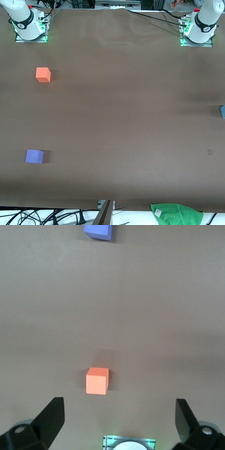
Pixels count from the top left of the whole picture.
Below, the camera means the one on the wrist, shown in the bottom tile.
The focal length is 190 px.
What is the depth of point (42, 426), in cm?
11.4
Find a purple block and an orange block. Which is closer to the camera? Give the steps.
Purple block: at (98, 225), depth ≈ 46.7 cm
Orange block: at (97, 380), depth ≈ 57.9 cm
Depths: 46.7 < 57.9
Answer: purple block
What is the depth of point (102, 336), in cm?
60.4
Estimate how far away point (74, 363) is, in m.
0.63
